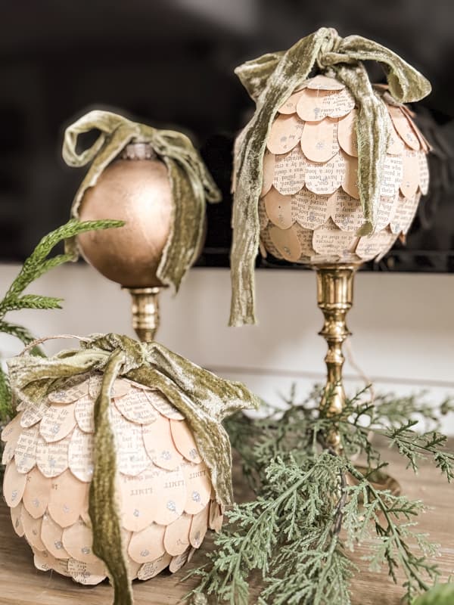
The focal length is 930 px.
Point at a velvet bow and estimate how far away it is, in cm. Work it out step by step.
Pixel: (272, 95)
Opposite edges: (229, 322), (365, 38)
Span in pixels = sqrt((365 - 229)^2 + (322 - 38)^2) = 315 px
Physical span ≈ 16.6 cm
Depth = focal length * physical span / span in pixels = 930 * 16.6 / 315 = 49.0 cm
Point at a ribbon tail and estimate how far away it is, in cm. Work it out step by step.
Pixel: (254, 161)
Opposite edges: (229, 324), (306, 36)
Span in pixels = sqrt((306 - 229)^2 + (324 - 36)^2) = 298 px
Physical span ≈ 15.8 cm
Depth = focal length * physical span / span in pixels = 930 * 15.8 / 298 = 49.3 cm
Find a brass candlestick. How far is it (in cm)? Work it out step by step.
Pixel: (335, 359)
Opposite edges: (326, 266), (353, 482)
Span in pixels = sqrt((353 - 326)^2 + (482 - 266)^2) = 218 px
Physical span ≈ 12.4 cm
Depth = focal length * physical span / span in pixels = 930 * 12.4 / 218 = 52.9 cm
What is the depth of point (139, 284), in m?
0.571
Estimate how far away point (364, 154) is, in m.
0.465
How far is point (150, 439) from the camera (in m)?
0.426
